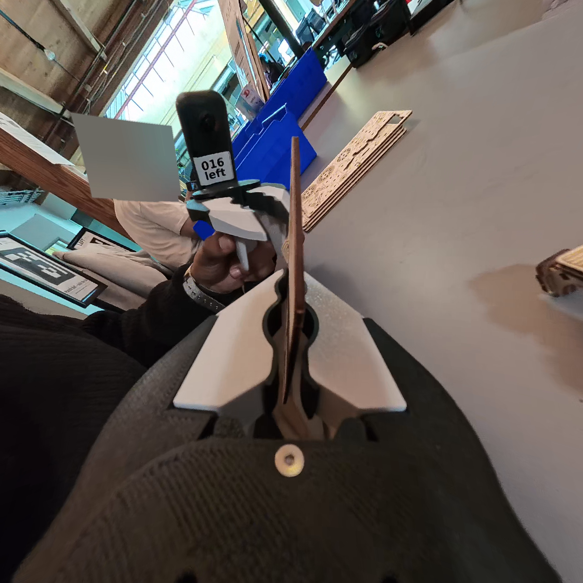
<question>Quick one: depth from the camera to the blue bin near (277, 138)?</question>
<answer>around 44.7 centimetres</answer>
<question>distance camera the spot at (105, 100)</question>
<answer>around 455.5 centimetres</answer>
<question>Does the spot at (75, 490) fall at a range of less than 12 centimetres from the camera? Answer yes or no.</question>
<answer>yes</answer>
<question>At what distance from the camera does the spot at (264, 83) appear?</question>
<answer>around 98.3 centimetres</answer>
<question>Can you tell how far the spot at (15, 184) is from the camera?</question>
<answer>around 412.7 centimetres</answer>
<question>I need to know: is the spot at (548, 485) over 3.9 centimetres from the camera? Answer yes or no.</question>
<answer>yes</answer>
